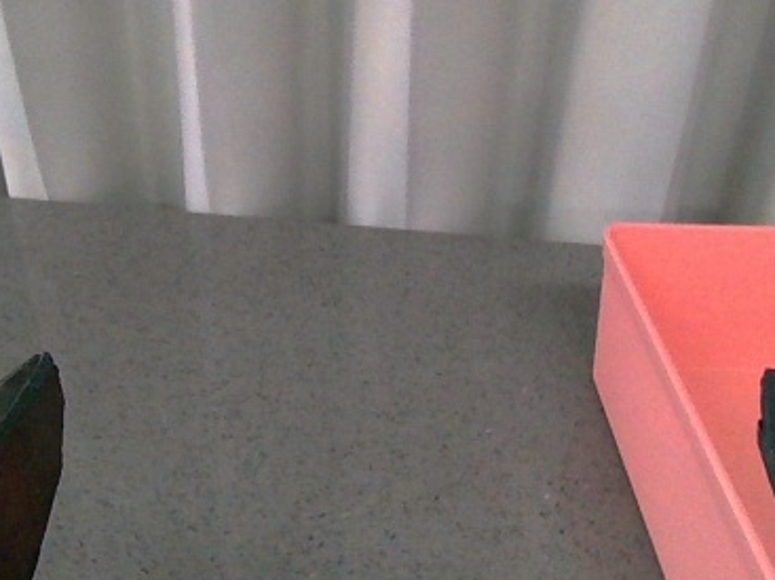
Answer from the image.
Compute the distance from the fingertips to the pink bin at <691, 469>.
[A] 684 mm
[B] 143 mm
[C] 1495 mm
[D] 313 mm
D
